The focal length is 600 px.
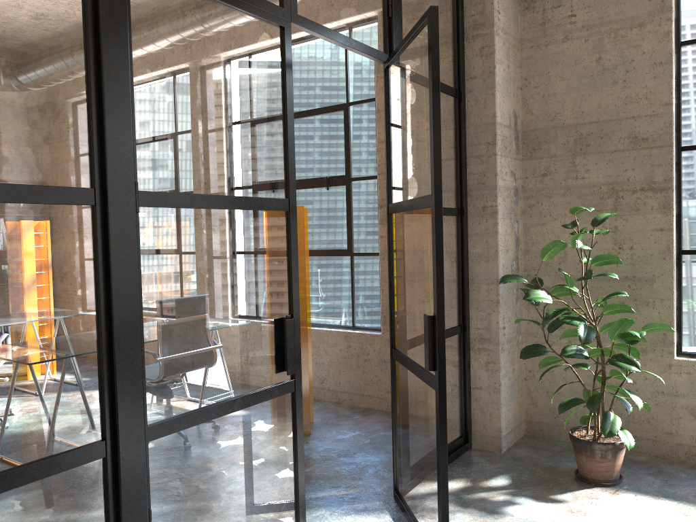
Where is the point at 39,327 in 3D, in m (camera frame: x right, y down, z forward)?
(-0.85, 0.18, 1.66)

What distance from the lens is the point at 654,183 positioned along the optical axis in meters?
3.67

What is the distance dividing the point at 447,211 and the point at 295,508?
6.49 ft

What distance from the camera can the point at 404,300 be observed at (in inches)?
116

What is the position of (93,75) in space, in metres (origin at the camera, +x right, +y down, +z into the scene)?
(-0.75, -0.55, 1.78)

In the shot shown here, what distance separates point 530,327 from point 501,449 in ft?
2.79

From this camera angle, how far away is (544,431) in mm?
4134

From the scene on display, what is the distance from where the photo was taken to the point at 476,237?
3.89 metres

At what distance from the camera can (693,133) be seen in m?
3.60

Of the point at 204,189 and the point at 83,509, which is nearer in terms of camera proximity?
the point at 83,509

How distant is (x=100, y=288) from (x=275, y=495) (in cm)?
117

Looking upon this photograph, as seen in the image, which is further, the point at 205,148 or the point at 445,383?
the point at 445,383

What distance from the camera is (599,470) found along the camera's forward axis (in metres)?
3.32

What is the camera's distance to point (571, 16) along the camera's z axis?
153 inches

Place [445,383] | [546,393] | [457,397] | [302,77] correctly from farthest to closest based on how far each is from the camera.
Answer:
[302,77], [546,393], [457,397], [445,383]

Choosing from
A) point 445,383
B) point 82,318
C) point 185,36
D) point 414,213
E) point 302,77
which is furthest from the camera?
point 302,77

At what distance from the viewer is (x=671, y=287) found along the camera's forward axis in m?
3.65

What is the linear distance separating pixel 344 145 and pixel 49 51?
348cm

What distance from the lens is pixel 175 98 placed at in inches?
80.2

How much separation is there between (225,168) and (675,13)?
300cm

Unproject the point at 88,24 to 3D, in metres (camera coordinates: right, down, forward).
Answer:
(-0.76, -0.69, 1.76)

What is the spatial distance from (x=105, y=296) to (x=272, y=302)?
2.49ft
